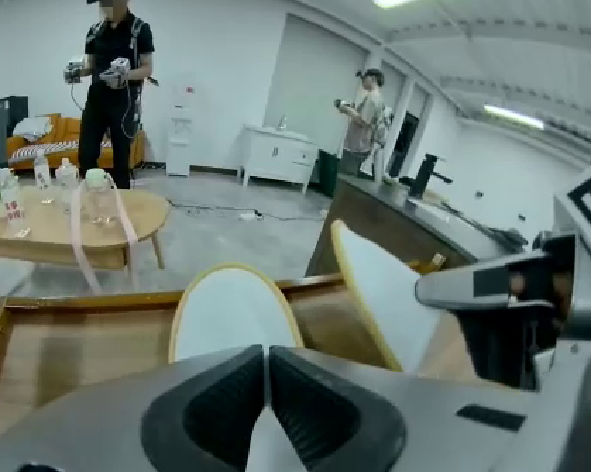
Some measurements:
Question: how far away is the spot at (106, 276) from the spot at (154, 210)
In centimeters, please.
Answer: ~55.8 cm

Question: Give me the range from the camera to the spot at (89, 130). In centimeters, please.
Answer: ~95.9 cm

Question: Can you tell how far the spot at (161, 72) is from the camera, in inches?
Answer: ~74.8 in

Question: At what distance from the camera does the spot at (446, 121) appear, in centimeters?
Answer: ~397.1 cm

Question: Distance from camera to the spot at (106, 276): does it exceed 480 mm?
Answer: yep

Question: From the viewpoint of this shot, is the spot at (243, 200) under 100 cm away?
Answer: nope

